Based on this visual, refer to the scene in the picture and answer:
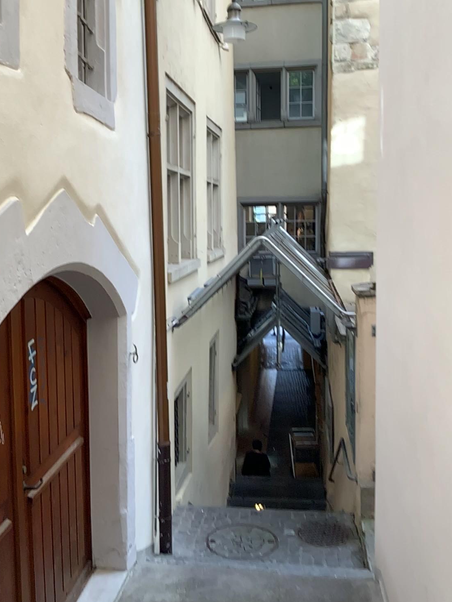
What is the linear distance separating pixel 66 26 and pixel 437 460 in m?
2.55

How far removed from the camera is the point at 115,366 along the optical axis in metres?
4.41

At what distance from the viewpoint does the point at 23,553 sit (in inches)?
134

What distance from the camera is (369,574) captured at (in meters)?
4.63

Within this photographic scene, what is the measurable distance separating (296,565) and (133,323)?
2085 millimetres

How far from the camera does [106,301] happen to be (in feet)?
13.5

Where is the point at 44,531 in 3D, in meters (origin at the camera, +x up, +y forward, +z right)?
(-1.29, 3.71, -1.01)

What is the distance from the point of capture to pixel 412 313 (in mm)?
3264

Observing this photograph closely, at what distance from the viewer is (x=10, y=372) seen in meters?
3.16

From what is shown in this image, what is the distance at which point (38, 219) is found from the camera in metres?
2.80

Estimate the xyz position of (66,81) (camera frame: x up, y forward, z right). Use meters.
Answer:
(1.05, 3.06, -0.76)

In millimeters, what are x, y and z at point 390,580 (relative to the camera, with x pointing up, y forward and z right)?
(-1596, 3858, 943)

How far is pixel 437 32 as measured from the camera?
2.68 metres

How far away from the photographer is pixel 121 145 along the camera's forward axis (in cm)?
433

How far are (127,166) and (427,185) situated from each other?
2.31 meters

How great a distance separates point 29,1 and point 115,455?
2.95 meters

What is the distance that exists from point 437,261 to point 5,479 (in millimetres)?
2209
